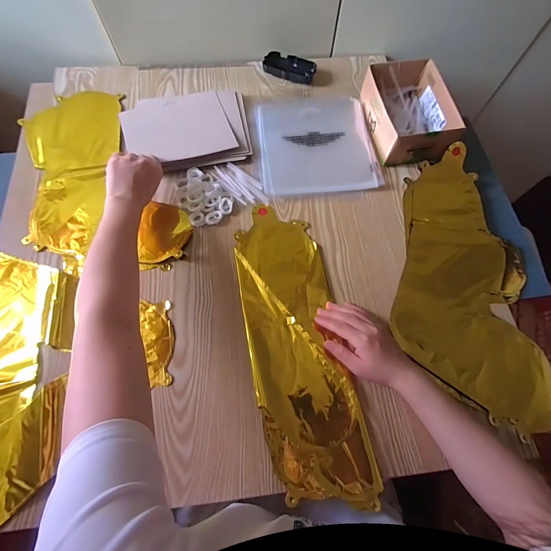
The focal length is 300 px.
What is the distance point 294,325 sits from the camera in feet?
1.47

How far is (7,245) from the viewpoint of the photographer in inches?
19.53

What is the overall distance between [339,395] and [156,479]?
9.93 inches

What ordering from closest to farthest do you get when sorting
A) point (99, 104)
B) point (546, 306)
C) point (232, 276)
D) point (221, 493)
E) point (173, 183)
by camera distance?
point (221, 493) → point (232, 276) → point (173, 183) → point (99, 104) → point (546, 306)

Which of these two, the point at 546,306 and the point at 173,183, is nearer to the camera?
the point at 173,183

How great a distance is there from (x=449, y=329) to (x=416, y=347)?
60 mm

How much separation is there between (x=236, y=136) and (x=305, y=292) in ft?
1.07

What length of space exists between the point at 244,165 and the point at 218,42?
304 mm

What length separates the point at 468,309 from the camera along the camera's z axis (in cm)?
46.4

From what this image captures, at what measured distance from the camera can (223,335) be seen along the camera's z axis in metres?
0.44

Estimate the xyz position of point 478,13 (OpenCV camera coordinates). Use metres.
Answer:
(0.465, -0.600, 0.685)

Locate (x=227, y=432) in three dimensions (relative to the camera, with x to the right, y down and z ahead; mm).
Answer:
(-65, 209, 399)

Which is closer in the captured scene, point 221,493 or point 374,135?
point 221,493

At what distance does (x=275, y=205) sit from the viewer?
528mm

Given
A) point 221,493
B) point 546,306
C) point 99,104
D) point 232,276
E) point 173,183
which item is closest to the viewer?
point 221,493

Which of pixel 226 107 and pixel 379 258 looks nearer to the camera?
pixel 379 258

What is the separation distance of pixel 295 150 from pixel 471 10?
566 millimetres

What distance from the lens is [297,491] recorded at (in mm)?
377

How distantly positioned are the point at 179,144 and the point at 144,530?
0.56 m

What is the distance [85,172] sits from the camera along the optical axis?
0.55 meters

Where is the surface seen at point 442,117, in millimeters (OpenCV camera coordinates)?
(310, -293, 558)

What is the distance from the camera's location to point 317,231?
51.2 cm

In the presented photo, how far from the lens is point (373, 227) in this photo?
0.52 metres
